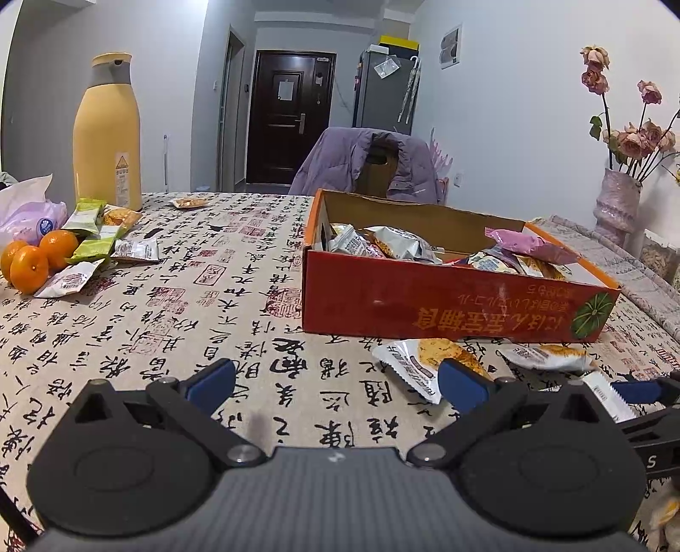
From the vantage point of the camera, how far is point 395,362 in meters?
0.202

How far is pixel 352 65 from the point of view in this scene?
12.822 ft

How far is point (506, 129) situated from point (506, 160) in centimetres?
17.5

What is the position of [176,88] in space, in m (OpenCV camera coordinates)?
(-1.372, -1.652, 2.076)

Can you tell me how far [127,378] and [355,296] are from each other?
0.175m

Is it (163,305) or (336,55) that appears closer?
(163,305)

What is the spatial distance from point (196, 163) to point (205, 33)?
124.9 cm

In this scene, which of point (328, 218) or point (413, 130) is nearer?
point (328, 218)

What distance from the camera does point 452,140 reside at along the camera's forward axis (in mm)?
1952

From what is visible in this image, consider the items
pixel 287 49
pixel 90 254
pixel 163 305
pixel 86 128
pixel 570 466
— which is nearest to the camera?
pixel 570 466

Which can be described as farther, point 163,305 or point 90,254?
point 90,254

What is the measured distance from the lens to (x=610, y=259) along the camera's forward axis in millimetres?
561

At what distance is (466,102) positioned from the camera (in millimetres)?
1708

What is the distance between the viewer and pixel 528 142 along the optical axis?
1144 millimetres

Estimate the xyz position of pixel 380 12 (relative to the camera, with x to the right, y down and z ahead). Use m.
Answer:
(0.534, -3.350, 2.839)

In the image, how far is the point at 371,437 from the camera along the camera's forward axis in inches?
6.57

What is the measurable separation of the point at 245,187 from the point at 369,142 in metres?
3.467

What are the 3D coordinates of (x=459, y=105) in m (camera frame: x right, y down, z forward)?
(0.829, -1.202, 1.800)

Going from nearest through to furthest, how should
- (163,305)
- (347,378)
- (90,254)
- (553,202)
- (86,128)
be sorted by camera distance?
(347,378)
(163,305)
(90,254)
(86,128)
(553,202)

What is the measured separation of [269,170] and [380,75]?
246.3cm

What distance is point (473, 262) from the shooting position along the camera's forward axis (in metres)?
0.337

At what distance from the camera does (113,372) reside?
0.174 m

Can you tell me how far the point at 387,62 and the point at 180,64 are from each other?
75.31 inches
